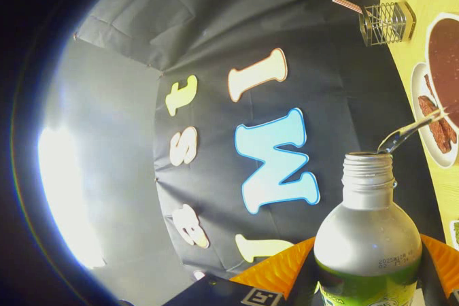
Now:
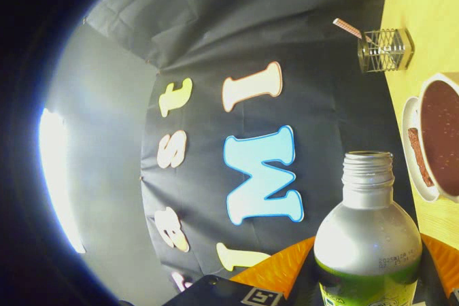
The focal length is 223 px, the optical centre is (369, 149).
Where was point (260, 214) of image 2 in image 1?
[276, 200]
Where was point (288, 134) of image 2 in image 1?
[298, 116]
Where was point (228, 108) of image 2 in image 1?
[235, 98]
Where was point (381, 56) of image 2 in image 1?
[383, 29]
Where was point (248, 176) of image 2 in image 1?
[261, 162]
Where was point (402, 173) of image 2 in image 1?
[414, 144]
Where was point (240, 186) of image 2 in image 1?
[254, 174]
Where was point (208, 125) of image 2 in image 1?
[217, 117]
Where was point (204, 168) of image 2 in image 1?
[217, 161]
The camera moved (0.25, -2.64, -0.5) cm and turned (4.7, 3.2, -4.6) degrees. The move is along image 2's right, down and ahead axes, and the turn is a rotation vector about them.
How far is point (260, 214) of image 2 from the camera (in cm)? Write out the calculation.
Match in image 1: (276, 200)
Lens distortion: too large to triangulate
Depth ≈ 61.2 cm
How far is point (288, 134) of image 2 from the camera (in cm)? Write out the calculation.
Match in image 1: (298, 116)
Lens distortion: too large to triangulate
Depth ≈ 67.5 cm
